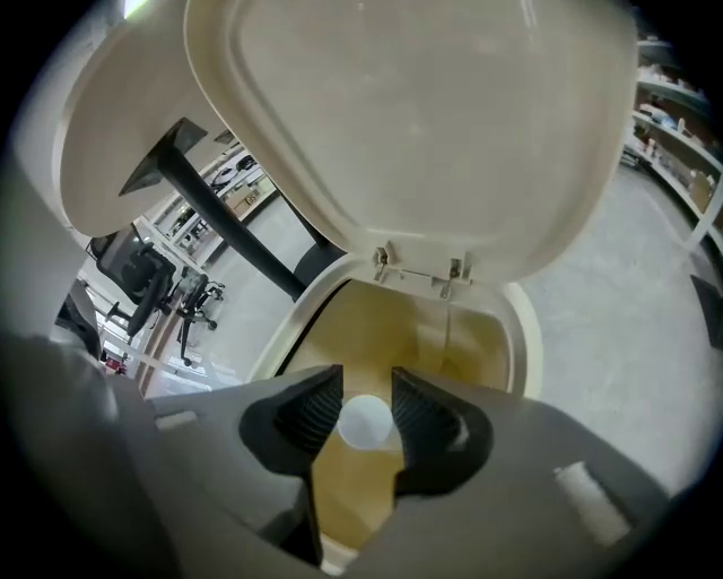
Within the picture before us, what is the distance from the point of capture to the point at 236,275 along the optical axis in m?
1.21

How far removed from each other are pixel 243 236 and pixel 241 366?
24.11 inches

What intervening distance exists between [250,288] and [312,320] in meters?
1.09

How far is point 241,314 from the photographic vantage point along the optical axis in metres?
0.86

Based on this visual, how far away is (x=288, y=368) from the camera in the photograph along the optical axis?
139 mm

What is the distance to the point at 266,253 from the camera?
47.0cm

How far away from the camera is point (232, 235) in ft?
1.25

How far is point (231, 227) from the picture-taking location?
0.37 m

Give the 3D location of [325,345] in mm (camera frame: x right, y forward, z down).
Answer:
(-43, 168, 62)

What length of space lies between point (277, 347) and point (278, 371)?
2.2cm

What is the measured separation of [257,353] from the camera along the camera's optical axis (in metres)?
0.65

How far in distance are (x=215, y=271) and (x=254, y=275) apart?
1.09 meters

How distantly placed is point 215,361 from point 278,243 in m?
0.91

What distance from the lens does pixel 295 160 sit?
10.5 cm

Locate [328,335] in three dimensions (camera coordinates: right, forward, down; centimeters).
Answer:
(-4.0, 16.8, 5.1)

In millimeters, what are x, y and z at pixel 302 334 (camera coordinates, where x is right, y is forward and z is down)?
(-60, 147, 44)

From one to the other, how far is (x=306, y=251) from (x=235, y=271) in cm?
85.8

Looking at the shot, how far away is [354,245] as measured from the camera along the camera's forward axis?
0.14 metres
